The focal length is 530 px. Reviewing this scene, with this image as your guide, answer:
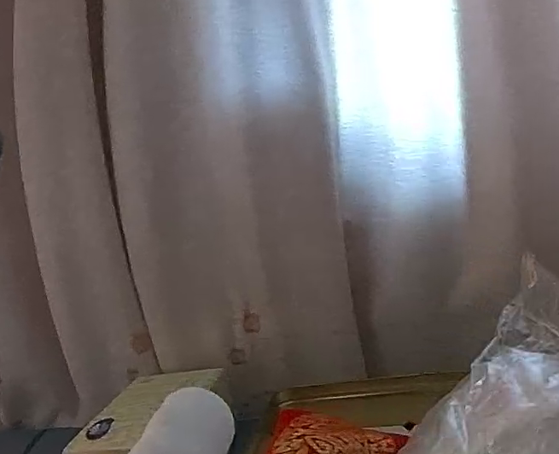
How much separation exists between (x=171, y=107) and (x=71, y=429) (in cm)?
29.9

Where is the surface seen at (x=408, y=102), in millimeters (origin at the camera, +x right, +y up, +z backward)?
(86, 91, -364)

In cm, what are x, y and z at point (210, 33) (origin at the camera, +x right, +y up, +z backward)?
(-5.7, 14.4, -37.4)

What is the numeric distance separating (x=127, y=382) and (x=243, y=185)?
207 mm

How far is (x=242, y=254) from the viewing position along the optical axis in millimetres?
405

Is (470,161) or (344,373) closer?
(470,161)

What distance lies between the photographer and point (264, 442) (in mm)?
303

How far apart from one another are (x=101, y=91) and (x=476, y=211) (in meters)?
0.31

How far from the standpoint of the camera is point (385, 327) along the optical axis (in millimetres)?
399

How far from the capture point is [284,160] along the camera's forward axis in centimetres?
38.2

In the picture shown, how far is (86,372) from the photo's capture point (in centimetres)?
45.9

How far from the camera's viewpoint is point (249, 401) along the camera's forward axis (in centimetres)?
43.2

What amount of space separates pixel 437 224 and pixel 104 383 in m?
0.32

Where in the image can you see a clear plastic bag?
(506, 448)

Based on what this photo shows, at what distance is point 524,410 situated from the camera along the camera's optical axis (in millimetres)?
83

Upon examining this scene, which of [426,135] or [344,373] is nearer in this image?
[426,135]

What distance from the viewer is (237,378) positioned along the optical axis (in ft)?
1.41

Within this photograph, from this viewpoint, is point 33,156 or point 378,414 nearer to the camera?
point 378,414
